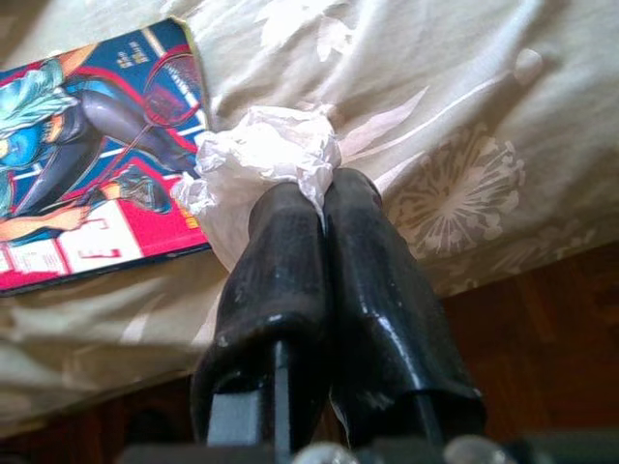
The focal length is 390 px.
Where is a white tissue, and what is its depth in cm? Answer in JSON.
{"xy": [276, 145], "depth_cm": 9.9}
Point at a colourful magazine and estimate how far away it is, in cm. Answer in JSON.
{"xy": [103, 120], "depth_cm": 24.2}
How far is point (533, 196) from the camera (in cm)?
24.0
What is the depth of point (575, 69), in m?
0.225
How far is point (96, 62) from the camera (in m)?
0.250
